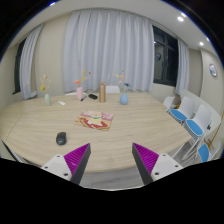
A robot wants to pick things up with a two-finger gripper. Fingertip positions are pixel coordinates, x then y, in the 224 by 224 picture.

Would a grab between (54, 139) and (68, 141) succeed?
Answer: Yes

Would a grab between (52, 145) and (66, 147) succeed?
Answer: No

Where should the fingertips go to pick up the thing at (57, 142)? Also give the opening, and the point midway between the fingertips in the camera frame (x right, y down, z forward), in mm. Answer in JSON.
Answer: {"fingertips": [[55, 139], [68, 137]], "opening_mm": 81, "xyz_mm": [-287, 154, 420]}

